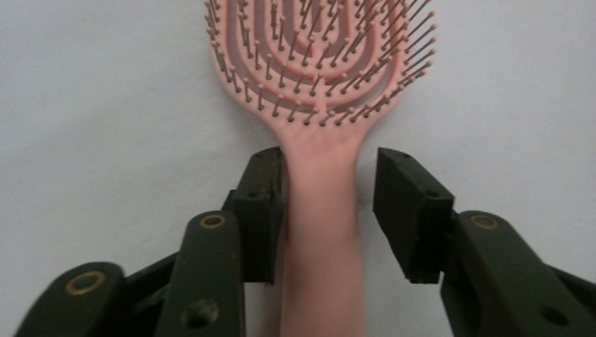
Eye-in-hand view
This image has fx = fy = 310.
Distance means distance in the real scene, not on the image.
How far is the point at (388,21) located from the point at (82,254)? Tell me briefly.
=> They're about 0.131 m apart.
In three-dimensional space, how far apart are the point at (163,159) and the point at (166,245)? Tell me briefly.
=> Estimated: 0.031 m.
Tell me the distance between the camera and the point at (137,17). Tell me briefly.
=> It's 0.114 m away.
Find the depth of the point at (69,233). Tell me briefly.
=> 0.108 m, roughly.
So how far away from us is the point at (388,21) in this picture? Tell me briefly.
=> About 0.096 m from the camera.
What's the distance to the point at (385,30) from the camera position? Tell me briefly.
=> It's about 0.094 m away.
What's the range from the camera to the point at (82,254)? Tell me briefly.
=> Its depth is about 0.108 m.
